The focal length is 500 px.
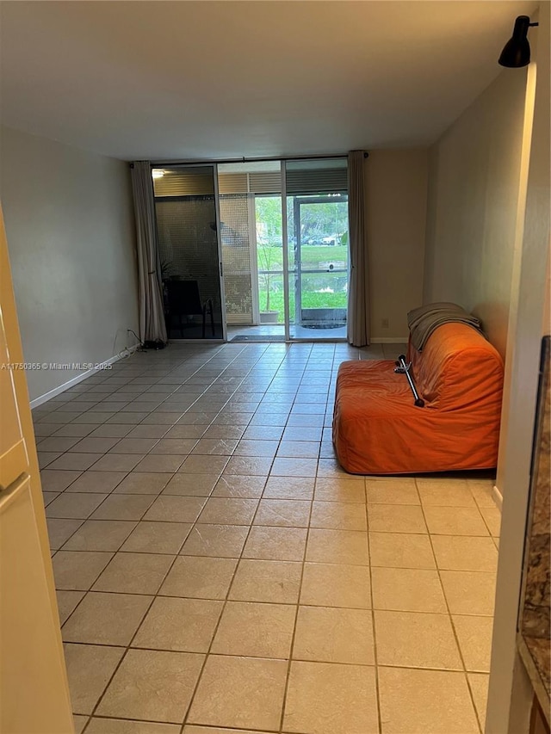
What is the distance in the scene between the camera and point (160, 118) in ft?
13.0

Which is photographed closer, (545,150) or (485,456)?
(545,150)

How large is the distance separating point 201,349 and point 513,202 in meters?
4.49

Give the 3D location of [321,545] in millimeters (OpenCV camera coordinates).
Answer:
(210, 811, 2295)

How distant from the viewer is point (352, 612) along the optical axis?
188cm

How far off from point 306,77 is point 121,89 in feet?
3.80

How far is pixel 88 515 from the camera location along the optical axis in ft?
8.59

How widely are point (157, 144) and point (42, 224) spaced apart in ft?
4.74

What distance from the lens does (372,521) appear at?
247cm

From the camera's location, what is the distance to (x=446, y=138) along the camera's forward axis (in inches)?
189

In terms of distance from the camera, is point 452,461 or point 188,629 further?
point 452,461

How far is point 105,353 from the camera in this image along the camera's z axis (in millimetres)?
5723

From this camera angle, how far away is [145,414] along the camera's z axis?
412 centimetres

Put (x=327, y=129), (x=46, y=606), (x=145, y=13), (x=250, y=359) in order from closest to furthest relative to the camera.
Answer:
(x=46, y=606), (x=145, y=13), (x=327, y=129), (x=250, y=359)

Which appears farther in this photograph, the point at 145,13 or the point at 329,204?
the point at 329,204

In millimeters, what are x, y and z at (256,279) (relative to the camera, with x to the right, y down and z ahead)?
(-306, -1389, 7977)

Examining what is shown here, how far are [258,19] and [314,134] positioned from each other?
2709mm

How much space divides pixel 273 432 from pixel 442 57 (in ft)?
8.25

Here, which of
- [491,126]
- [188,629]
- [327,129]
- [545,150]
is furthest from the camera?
[327,129]

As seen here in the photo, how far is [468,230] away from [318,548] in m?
2.62

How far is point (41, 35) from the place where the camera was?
237 cm

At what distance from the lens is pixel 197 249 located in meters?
6.64

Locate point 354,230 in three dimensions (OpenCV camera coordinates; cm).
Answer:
(95, -164, 605)
